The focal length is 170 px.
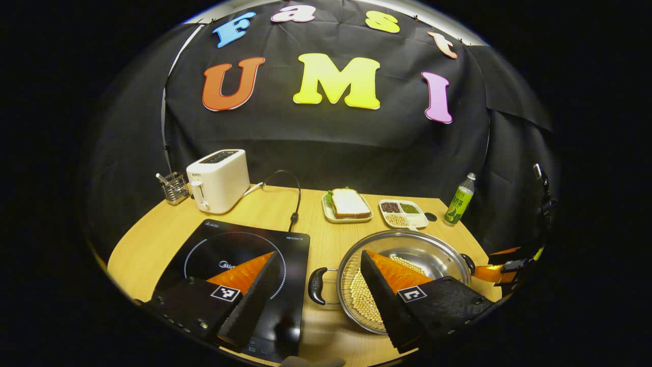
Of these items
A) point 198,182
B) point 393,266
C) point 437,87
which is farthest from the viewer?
point 437,87

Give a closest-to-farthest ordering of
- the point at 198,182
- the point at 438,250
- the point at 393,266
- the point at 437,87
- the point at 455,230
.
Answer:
the point at 393,266 → the point at 438,250 → the point at 198,182 → the point at 455,230 → the point at 437,87

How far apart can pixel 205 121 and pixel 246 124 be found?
0.21m

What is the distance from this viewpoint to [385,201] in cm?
50.8

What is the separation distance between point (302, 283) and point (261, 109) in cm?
61.8

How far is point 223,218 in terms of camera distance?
15.06 inches

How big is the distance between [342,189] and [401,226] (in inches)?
8.78

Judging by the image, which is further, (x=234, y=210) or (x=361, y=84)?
(x=361, y=84)

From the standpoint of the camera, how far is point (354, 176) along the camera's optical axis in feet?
2.12

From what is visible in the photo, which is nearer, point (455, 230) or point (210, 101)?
point (455, 230)

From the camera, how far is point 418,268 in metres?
0.25

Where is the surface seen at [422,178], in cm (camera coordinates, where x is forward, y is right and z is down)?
(65.5, 45.4, -3.6)

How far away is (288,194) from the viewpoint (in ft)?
1.78

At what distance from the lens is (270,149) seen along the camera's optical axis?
1.913 ft

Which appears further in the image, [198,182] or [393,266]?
[198,182]

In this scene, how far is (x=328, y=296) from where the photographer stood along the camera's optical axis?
0.21m

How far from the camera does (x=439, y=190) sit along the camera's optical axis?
65.5 centimetres

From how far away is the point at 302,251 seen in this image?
0.886 ft

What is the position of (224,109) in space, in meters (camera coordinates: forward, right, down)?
(0.494, -0.398, -0.340)

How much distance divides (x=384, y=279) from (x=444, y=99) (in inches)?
30.84

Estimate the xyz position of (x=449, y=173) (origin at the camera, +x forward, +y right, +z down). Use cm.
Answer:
(60.2, 59.3, -6.2)

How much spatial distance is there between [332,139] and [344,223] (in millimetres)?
345

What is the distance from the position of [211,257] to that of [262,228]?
0.17 metres
